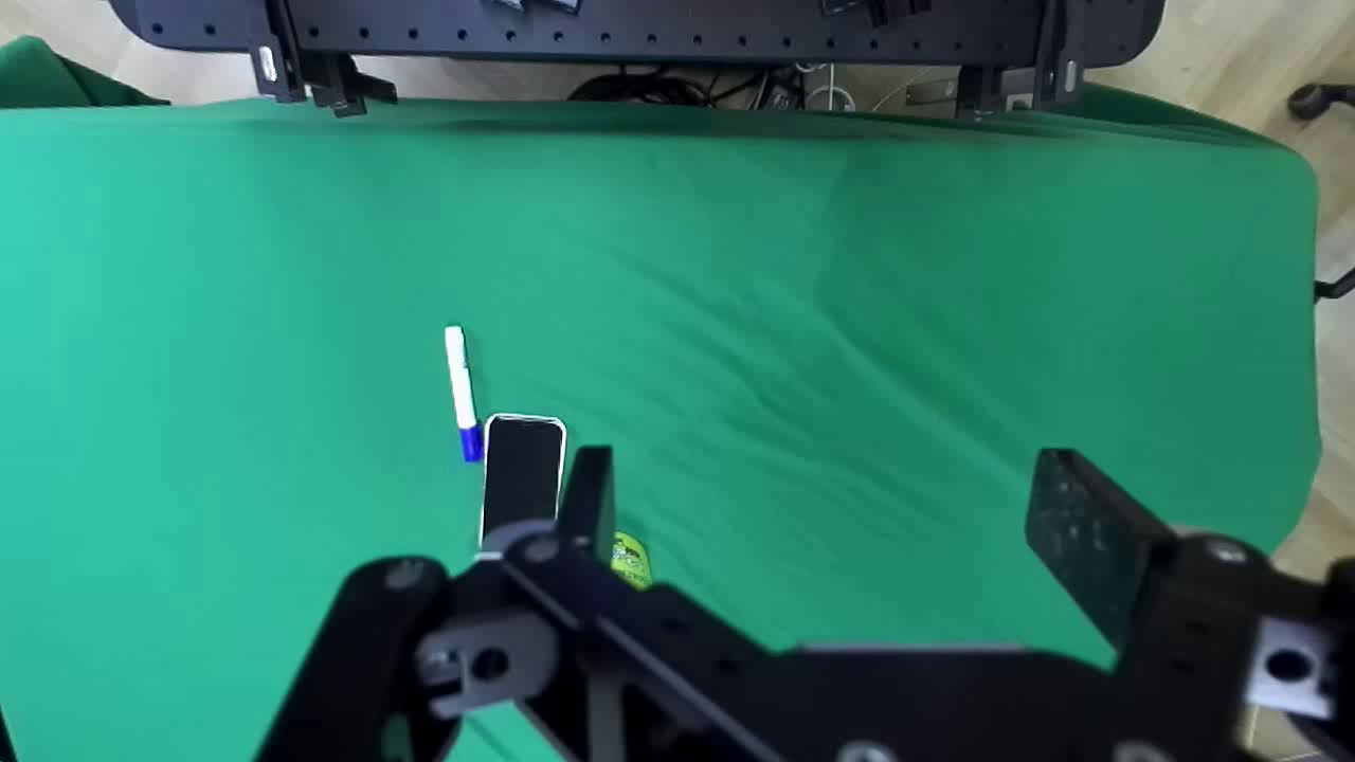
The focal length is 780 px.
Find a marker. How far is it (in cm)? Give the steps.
Location: (472, 435)
Endpoints: (450, 326), (476, 461)
Span in pixels = √((476 − 450)² + (461 − 326)²) = 137 px
Actual span ≈ 13.3 cm
Depth = focal length × actual span / span in pixels = 780 × 13.3 / 137 = 75.7 cm
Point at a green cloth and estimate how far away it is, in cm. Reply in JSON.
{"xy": [820, 305], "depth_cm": 73.6}
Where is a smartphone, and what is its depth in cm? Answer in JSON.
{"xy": [524, 437], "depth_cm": 73.9}
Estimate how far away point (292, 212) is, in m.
0.654
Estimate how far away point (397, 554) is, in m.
0.768
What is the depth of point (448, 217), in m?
0.670
